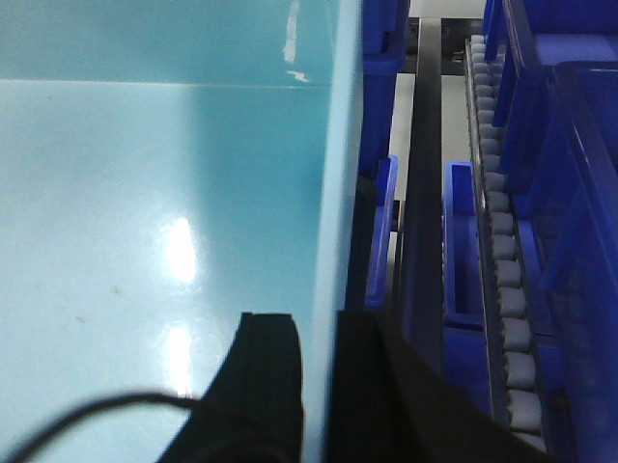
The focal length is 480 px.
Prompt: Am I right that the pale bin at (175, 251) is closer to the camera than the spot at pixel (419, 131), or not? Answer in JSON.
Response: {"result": true}

